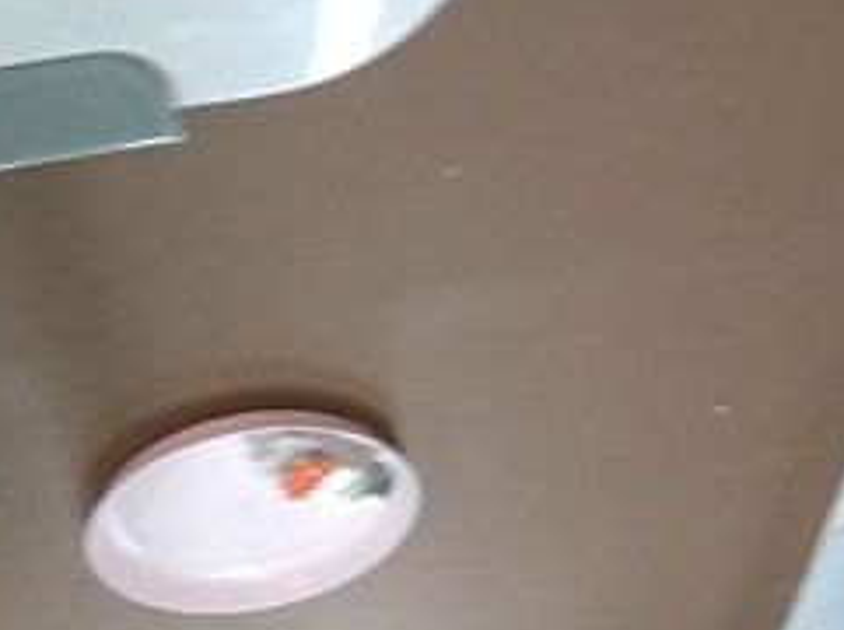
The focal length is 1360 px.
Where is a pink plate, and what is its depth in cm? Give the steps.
Pixel: (250, 509)
Edges: (92, 511), (418, 511)
Span in pixels = 418 - 92 = 326 px
Physical span ≈ 18.2 cm
Depth = focal length · physical span / span in pixels = 1360 · 18.2 / 326 = 75.9 cm
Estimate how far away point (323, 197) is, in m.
0.60
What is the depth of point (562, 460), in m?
0.82
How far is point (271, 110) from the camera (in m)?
0.55
